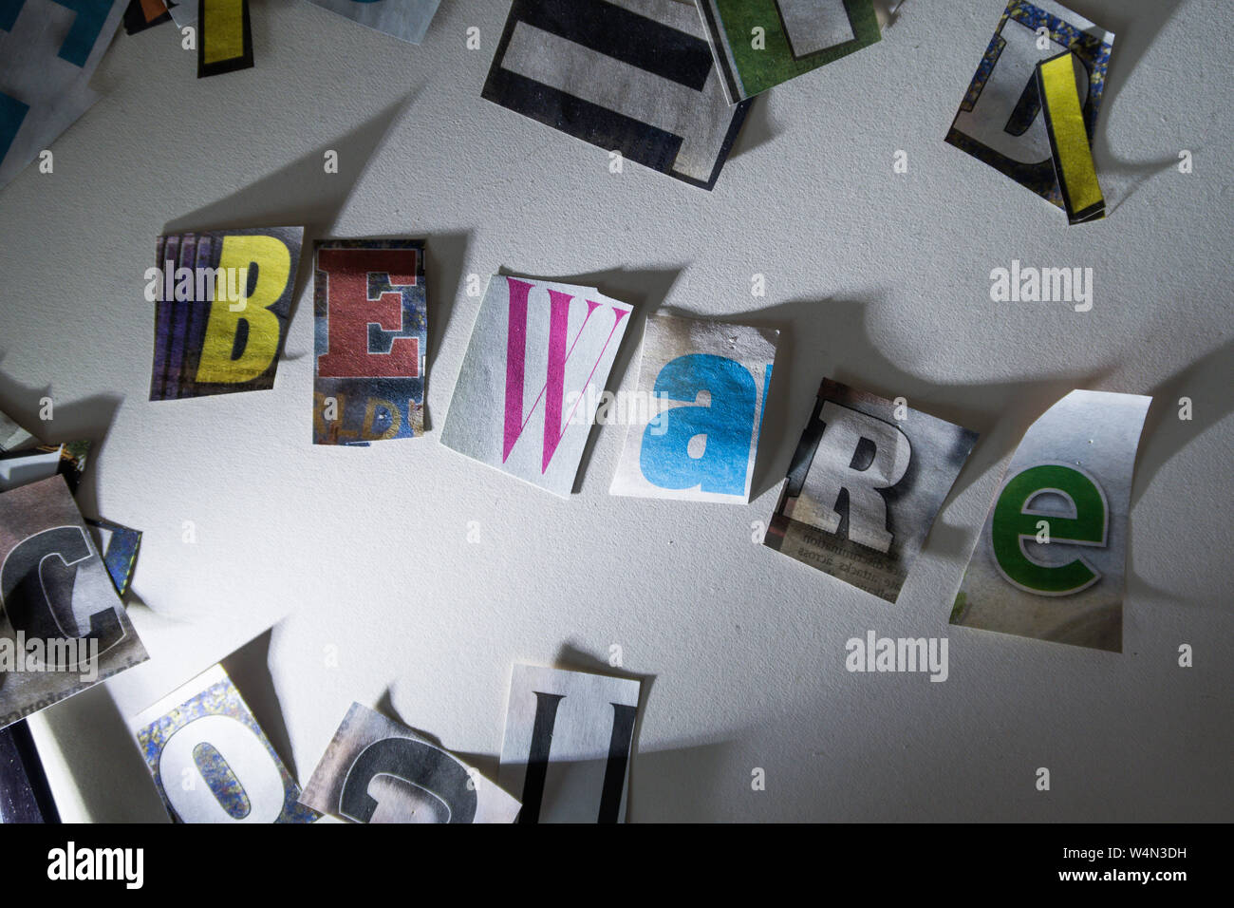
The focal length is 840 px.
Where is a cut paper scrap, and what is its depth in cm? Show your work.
Position in the image: (1060, 526)
Edges: (1025, 635), (1105, 393)
Size in pixels = √((1105 - 1025)² + (635 - 393)²) = 255 px
Actual size ≈ 3.8 cm
Distance = focal length · actual size / size in pixels = 840 · 3.8 / 255 = 12.5 cm
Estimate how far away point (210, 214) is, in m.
0.12
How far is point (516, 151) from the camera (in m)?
0.12
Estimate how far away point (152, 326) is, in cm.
12.2
